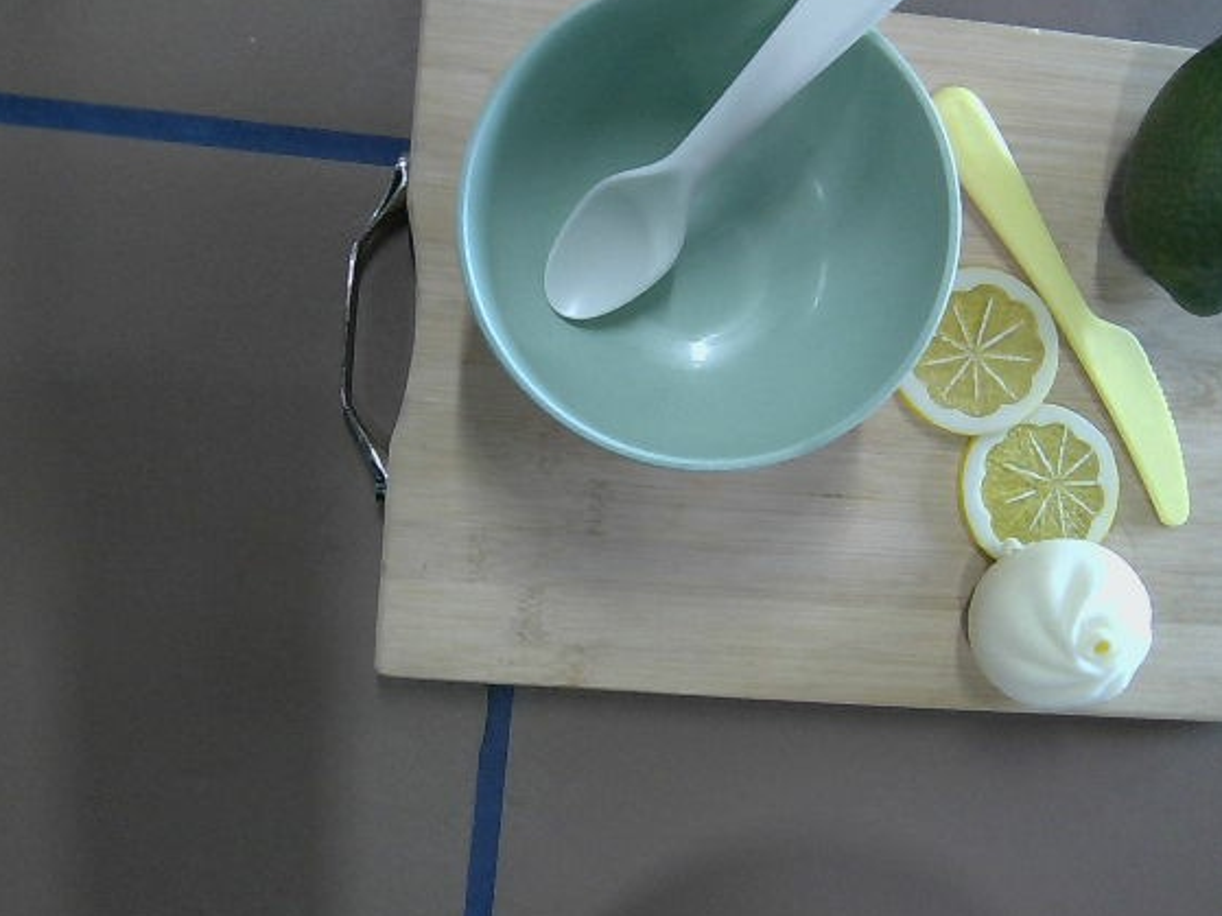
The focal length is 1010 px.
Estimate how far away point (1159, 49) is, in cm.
36.1
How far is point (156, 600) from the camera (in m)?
0.345
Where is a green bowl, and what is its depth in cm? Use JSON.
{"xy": [761, 344], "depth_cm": 32.2}
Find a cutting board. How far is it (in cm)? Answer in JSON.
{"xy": [604, 586], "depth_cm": 34.9}
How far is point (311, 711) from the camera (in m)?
0.350
